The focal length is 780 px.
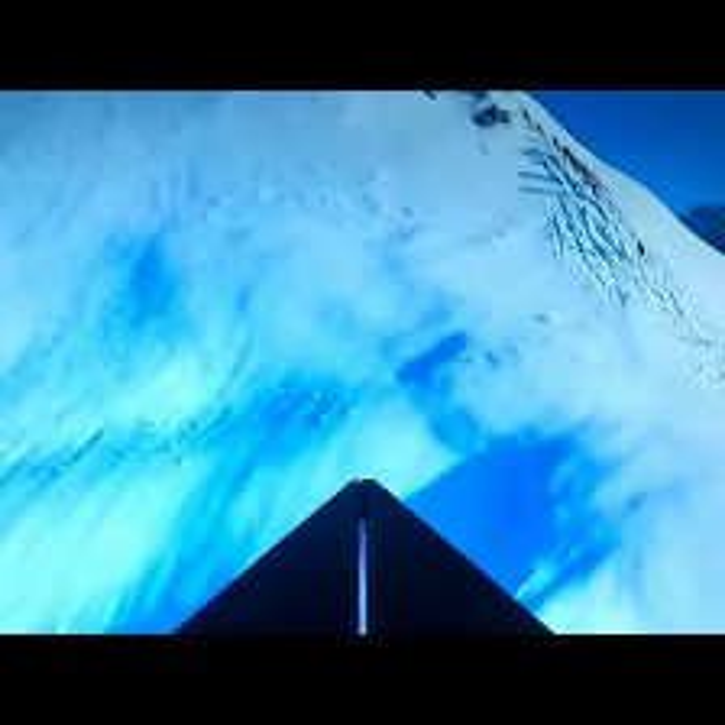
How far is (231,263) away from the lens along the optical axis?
43.1cm

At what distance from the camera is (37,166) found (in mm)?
437

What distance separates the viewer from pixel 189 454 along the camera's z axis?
1.294 ft

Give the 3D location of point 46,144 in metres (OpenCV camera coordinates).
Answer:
(-0.166, -0.132, 0.442)

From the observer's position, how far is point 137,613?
1.208ft

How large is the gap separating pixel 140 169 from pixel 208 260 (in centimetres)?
6.9

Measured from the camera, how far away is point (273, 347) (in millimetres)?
417

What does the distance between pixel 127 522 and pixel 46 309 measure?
0.123 m

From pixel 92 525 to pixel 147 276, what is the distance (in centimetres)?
13.6

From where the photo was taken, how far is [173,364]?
0.408 metres

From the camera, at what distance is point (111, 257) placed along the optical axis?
42.4 cm

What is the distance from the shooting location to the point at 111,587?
0.371 m

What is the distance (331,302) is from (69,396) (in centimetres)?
14.7

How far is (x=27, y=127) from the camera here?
17.48 inches

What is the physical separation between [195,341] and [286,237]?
80 mm

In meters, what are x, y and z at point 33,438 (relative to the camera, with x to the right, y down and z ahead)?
(-0.152, 0.032, 0.388)

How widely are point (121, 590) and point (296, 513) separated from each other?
0.091m

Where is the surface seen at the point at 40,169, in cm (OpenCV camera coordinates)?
(-16.7, -11.5, 43.6)
